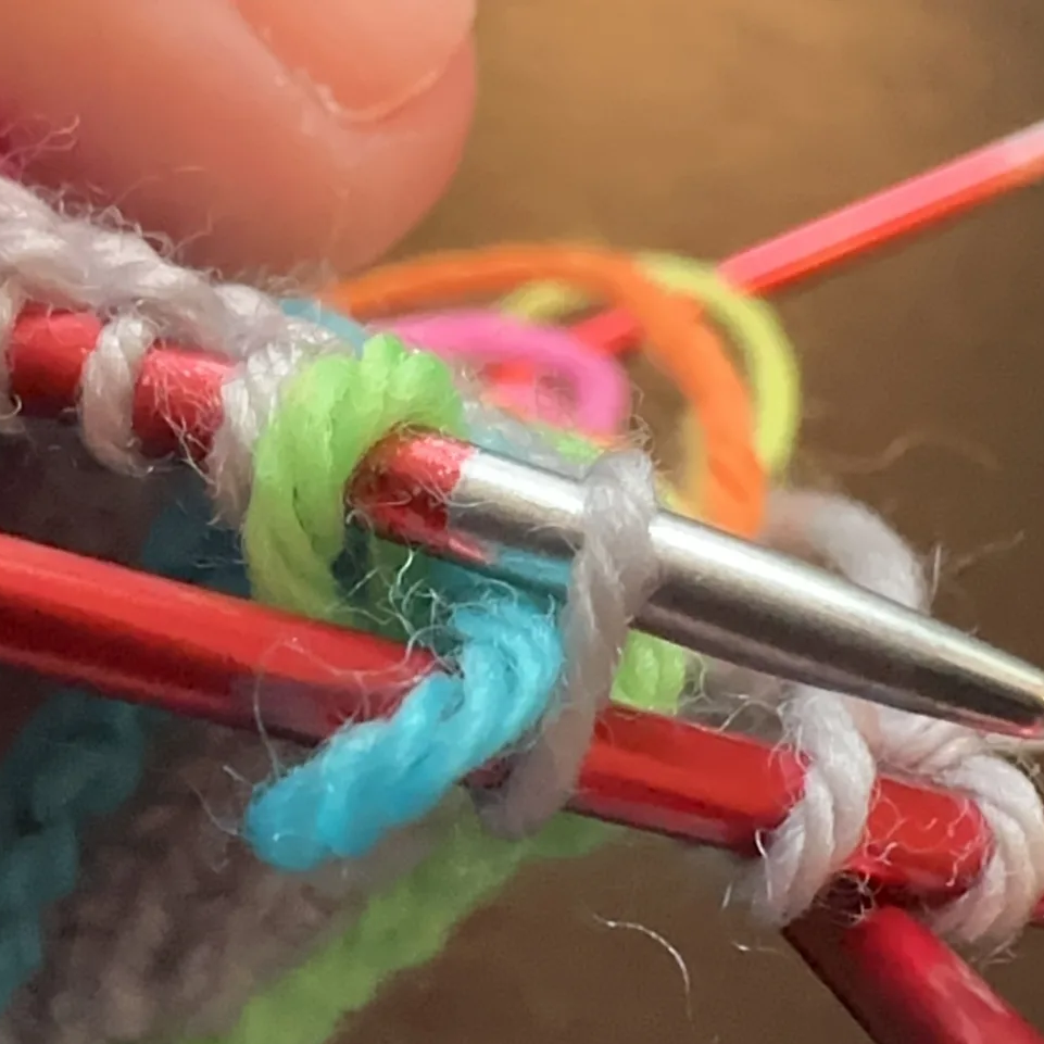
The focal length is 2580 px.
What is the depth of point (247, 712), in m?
0.060
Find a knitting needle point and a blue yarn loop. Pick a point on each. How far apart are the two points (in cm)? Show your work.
Knitting needle point: at (703, 592), depth ≈ 5.9 cm
Blue yarn loop: at (439, 708), depth ≈ 5.9 cm
Offset across the image ≈ 0.7 cm
Depth offset = 5.9 - 5.9 = 0.0 cm
Straight-line distance = √(offset across the image² + depth offset²) = √(0.7² + 0.0²) = 0.7 cm
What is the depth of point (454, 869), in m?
0.068
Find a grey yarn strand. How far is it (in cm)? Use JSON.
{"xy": [587, 640], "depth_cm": 5.9}
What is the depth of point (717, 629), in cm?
6.0
